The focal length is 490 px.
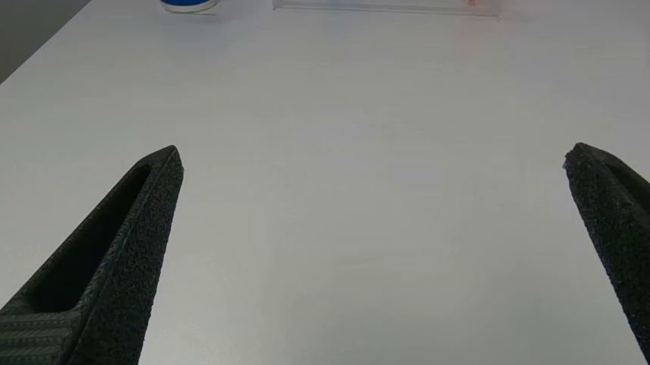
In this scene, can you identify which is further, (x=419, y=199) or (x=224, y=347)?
(x=419, y=199)

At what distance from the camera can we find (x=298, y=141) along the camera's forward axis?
13.74 inches

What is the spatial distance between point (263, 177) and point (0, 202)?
0.529 ft

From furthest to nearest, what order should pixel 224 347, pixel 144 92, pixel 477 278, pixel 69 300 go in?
pixel 144 92 → pixel 477 278 → pixel 224 347 → pixel 69 300

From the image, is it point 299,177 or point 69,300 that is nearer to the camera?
point 69,300

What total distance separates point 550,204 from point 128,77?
0.340 meters

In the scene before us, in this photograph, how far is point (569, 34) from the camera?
48.2 centimetres

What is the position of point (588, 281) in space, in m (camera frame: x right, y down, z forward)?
(0.142, 0.053, 0.259)

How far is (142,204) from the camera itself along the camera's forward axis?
96 mm

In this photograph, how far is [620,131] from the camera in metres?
0.360

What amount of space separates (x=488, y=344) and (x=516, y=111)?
21.0 centimetres

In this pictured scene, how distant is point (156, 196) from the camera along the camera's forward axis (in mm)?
102

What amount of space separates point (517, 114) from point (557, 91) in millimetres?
56

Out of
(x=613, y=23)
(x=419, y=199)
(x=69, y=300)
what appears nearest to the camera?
(x=69, y=300)

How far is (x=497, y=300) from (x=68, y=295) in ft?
0.719

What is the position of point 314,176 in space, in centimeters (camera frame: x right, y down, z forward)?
(-0.6, -0.4, 32.2)

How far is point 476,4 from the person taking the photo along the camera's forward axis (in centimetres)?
51.9

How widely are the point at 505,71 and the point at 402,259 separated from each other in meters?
0.239

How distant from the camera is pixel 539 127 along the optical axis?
363 millimetres

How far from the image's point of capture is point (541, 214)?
29.7cm

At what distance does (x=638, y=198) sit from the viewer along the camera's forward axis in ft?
0.316

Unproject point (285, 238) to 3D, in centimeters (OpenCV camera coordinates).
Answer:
(-2.2, 3.2, 28.3)

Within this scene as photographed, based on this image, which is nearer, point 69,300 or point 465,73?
point 69,300
